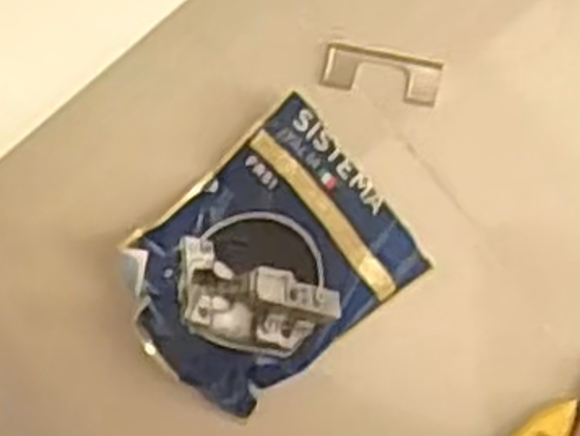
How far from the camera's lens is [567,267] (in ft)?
1.983

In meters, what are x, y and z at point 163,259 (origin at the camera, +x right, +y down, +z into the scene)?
(-0.070, 0.023, 0.612)

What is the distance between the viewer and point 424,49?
603mm

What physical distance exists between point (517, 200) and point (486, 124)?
0.045 metres

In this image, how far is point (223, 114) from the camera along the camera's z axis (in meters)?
0.645

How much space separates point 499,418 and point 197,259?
18.8cm

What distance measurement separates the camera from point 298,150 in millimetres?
598

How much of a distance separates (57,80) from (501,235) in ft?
0.830

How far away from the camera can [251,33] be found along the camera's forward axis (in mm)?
623

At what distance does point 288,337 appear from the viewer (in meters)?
0.594

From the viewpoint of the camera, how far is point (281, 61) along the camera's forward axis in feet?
2.034

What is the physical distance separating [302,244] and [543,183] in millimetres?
135

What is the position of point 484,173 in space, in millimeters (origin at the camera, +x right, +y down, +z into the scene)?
(107, -25, 608)

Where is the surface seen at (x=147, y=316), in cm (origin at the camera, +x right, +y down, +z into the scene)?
(-7.6, 5.2, 59.6)

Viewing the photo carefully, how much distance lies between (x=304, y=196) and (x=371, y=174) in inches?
1.55

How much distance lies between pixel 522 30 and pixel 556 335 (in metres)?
0.167

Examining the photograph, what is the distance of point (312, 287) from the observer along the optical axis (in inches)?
23.37

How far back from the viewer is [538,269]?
1.991ft
